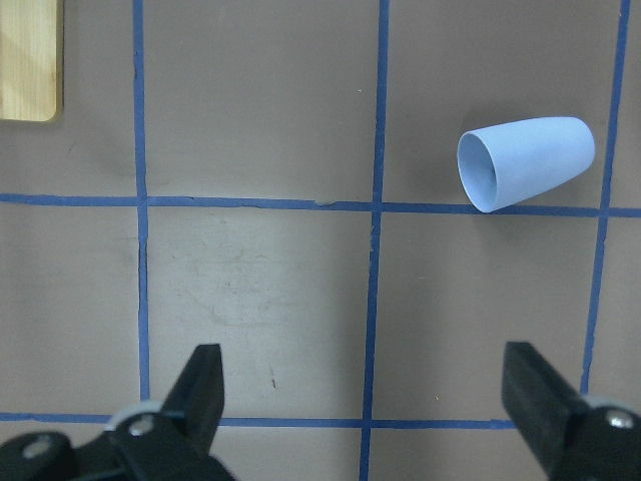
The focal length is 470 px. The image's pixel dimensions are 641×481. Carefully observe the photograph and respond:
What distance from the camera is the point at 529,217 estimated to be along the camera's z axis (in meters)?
0.491

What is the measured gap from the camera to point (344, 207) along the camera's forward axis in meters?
0.483

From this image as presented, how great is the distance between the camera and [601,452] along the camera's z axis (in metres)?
0.087

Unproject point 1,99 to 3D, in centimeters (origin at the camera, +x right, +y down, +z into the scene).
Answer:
(-31.5, -13.4, 44.8)

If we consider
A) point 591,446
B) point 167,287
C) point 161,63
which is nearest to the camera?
point 591,446

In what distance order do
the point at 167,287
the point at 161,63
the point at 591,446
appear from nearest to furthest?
the point at 591,446 < the point at 161,63 < the point at 167,287

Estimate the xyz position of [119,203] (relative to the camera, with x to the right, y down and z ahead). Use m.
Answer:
(-0.212, -0.035, 0.475)

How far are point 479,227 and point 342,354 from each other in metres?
0.197

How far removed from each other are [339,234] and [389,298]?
0.086 m

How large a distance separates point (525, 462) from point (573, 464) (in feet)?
1.735

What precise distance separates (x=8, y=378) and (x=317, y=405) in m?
0.331

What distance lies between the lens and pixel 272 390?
0.506 m

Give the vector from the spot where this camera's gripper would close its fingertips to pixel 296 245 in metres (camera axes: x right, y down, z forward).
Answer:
(-0.044, -0.032, 0.327)

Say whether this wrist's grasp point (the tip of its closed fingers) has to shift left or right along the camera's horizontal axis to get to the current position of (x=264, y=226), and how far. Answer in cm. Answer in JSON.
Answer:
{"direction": "left", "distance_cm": 7.7}

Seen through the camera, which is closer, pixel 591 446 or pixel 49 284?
pixel 591 446

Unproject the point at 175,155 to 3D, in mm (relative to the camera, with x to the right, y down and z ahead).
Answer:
(-153, -83, 470)

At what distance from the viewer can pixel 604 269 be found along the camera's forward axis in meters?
0.500

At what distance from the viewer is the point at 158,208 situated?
18.77 inches

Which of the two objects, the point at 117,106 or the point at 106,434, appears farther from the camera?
the point at 117,106

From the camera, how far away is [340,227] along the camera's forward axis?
48.5 cm

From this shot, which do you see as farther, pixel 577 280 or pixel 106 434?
pixel 577 280

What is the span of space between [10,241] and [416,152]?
1.389 feet

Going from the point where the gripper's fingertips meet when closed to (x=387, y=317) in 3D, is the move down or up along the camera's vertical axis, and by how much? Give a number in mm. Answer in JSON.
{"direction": "down", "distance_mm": 45}

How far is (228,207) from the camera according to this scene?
479 millimetres

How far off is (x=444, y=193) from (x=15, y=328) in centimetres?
46.8

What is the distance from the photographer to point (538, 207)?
489 mm

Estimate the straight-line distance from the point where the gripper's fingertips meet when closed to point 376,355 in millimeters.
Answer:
358
